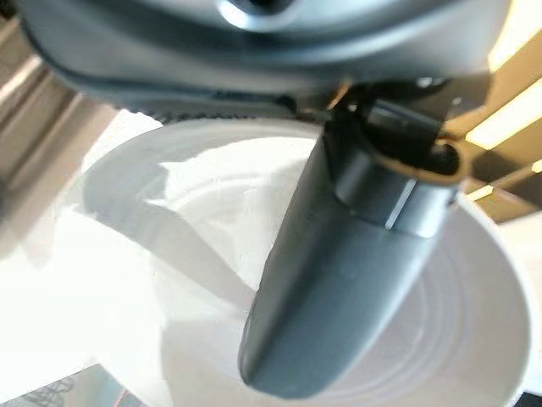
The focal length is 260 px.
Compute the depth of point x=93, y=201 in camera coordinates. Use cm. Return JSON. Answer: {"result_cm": 12.9}
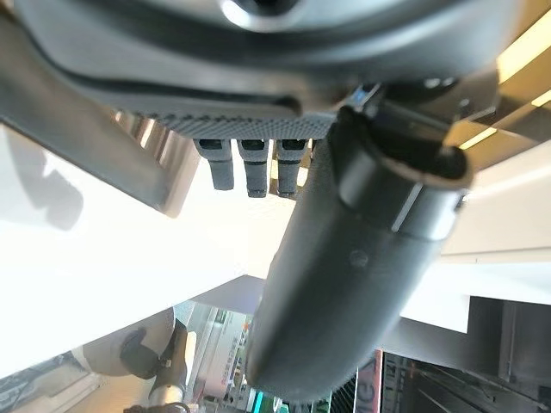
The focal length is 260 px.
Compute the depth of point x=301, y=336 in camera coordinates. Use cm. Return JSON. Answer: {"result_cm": 7.3}
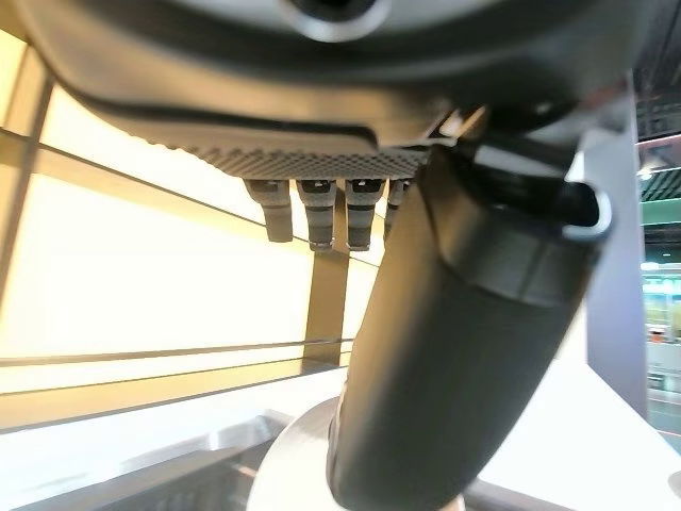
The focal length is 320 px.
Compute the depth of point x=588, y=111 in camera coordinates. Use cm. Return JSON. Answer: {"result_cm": 5.3}
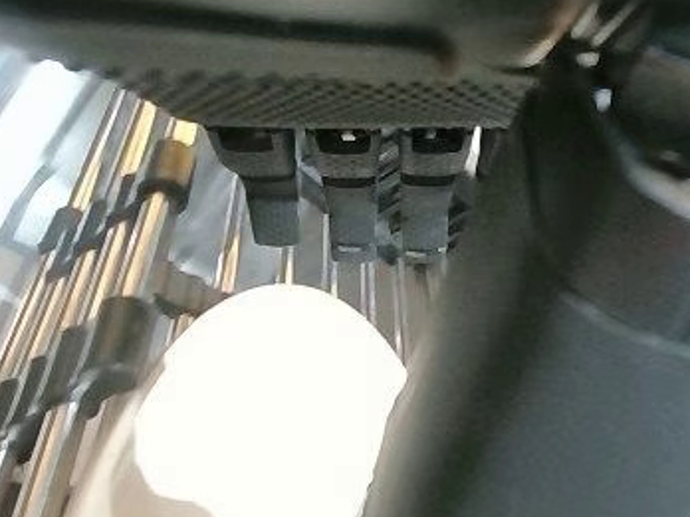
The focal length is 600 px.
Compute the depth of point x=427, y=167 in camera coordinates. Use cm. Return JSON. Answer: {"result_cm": 14.1}
